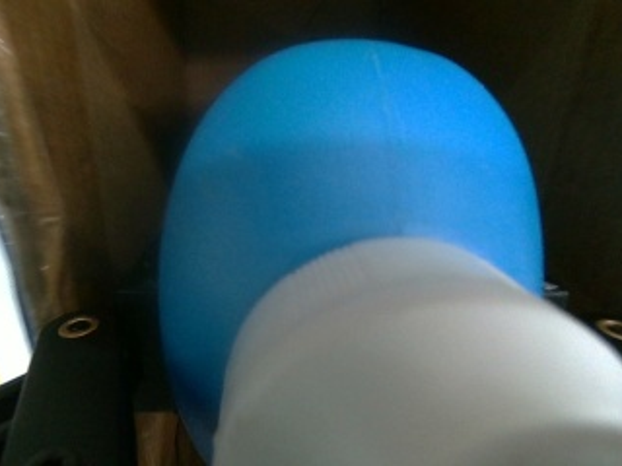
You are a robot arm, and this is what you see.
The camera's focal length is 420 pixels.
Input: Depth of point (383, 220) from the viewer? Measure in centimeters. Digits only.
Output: 7.9
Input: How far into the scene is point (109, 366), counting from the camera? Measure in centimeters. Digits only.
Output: 7.4
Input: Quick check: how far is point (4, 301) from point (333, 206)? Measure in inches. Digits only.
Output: 9.9
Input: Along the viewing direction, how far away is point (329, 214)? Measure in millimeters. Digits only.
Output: 78
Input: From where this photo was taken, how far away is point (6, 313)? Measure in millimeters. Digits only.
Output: 241
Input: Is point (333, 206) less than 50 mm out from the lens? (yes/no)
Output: No
